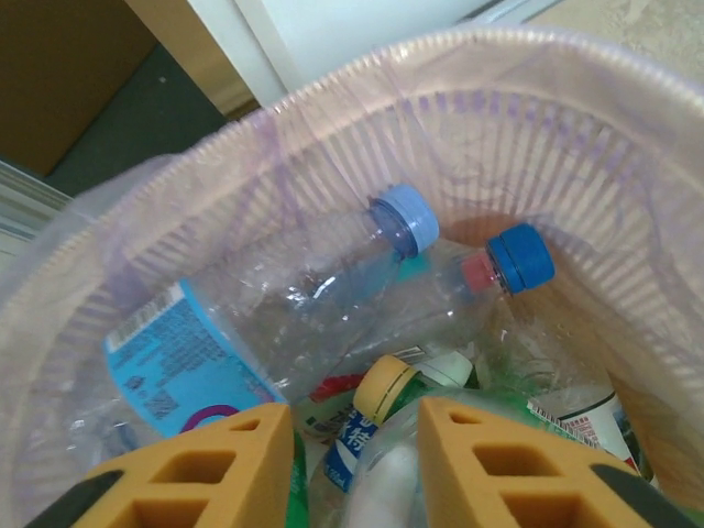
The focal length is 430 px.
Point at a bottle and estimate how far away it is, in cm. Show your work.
Position in the image: (248, 332)
Edges: (73, 413), (399, 266)
Apparent size = sqrt((399 - 73)^2 + (413 - 266)^2) = 358 px
Real size: about 14.6 cm
Depth = focal length * real size / apparent size = 430 * 14.6 / 358 = 17.5 cm
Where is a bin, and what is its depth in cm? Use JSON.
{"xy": [553, 131], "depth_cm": 14.7}
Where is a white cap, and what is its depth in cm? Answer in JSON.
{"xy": [448, 369], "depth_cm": 20.8}
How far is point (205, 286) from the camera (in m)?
0.16
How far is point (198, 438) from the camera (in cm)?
7.4
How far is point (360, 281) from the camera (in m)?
0.20
